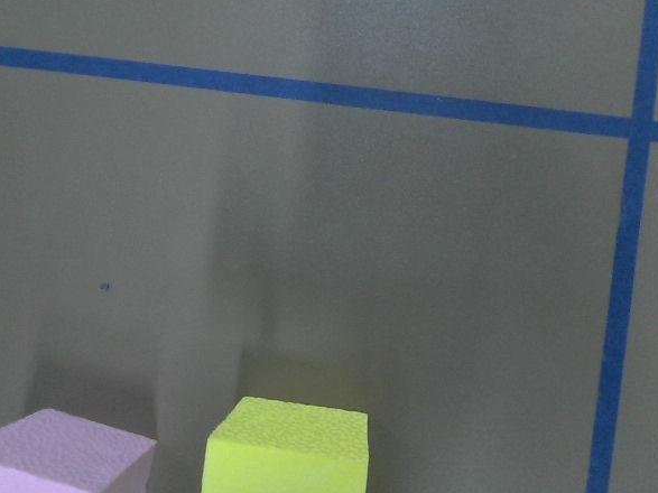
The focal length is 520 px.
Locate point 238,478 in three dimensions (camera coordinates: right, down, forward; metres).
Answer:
(-0.033, 0.086, 0.190)

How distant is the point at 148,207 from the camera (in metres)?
0.262

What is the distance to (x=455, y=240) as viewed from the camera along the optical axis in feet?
0.826

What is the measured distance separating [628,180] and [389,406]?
0.515 feet

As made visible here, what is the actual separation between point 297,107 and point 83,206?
0.398 feet

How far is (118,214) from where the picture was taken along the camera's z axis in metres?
0.263

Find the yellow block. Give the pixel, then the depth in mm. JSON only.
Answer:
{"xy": [288, 456], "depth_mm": 190}

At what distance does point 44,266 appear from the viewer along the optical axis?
10.41 inches

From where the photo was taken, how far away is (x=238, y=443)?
0.630 ft

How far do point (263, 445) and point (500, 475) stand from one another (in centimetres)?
12.4

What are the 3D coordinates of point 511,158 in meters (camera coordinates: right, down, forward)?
(0.088, -0.043, 0.251)

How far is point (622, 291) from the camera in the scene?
0.246 meters

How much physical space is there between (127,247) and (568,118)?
227 millimetres

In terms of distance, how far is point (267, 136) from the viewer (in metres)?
0.259

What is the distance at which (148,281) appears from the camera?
0.261 metres
